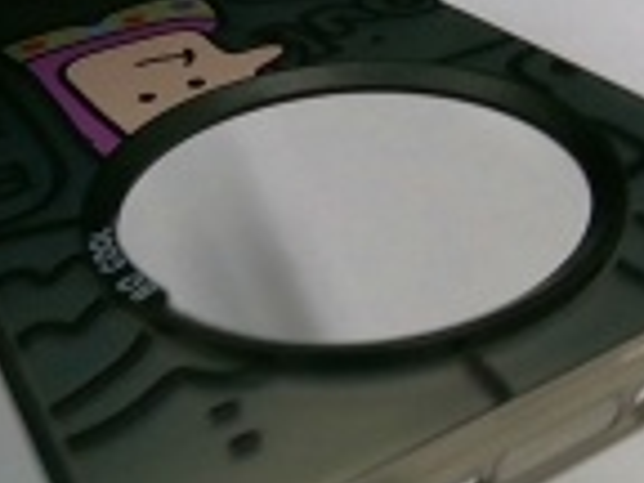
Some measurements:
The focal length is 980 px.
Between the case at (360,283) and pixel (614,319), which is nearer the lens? Pixel (614,319)
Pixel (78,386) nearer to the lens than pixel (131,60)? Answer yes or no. Yes
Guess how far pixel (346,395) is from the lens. Approximately 68 millimetres
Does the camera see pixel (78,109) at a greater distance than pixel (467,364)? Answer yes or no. Yes
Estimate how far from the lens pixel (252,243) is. Approximately 249 millimetres
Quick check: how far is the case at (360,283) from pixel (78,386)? Approximately 171 millimetres
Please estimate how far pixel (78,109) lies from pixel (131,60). Approximately 26 millimetres
